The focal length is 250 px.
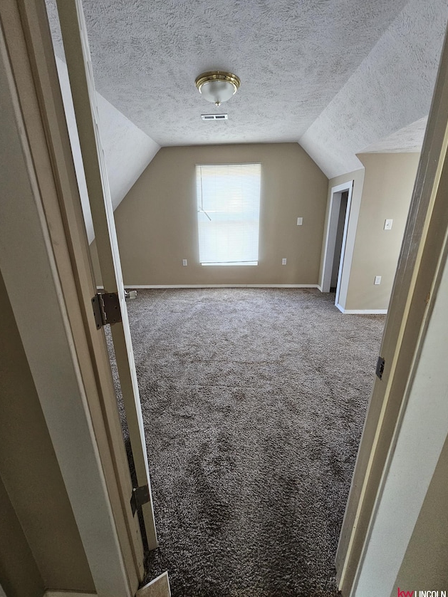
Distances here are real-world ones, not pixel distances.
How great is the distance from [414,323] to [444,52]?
58 centimetres

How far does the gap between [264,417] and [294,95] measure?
283cm

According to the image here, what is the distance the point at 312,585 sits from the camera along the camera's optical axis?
0.95m

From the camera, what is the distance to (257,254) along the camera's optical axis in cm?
459

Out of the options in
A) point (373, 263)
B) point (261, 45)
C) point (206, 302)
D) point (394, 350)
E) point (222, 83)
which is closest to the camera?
point (394, 350)

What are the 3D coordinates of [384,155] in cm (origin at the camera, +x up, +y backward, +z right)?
(170, -297, 190)

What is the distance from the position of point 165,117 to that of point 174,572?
362 cm

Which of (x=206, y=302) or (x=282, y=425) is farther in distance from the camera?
(x=206, y=302)

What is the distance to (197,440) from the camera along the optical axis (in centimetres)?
158

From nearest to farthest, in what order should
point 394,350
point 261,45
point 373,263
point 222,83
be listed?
1. point 394,350
2. point 261,45
3. point 222,83
4. point 373,263

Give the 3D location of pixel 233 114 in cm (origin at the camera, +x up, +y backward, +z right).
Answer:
(205, -279, 11)

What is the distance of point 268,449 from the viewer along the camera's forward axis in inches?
60.1

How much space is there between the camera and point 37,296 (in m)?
0.52

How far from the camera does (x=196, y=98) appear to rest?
2349mm

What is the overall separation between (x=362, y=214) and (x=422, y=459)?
3.23 m

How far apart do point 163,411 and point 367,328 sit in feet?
8.65

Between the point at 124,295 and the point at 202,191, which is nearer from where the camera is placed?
the point at 124,295

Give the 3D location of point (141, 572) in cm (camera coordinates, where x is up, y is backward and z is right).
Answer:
(-104, -95, -31)

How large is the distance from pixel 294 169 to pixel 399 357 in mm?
4237

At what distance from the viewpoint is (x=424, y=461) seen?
0.64m

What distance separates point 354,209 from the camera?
3.31m

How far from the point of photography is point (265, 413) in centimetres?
180

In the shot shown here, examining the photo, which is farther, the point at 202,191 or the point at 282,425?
the point at 202,191
